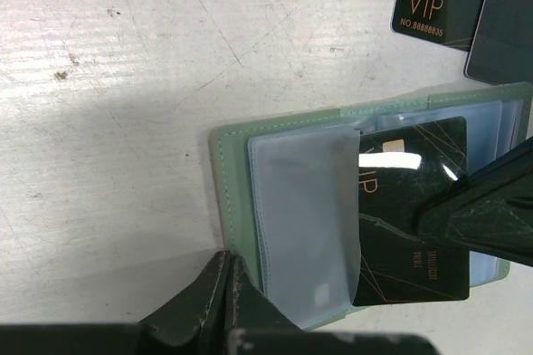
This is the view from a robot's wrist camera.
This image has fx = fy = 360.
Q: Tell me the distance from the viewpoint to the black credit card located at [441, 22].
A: 0.158 m.
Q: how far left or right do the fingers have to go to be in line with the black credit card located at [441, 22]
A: Right 0.093 m.
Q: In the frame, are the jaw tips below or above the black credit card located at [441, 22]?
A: Below.
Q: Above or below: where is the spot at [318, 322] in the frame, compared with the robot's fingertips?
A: Below.
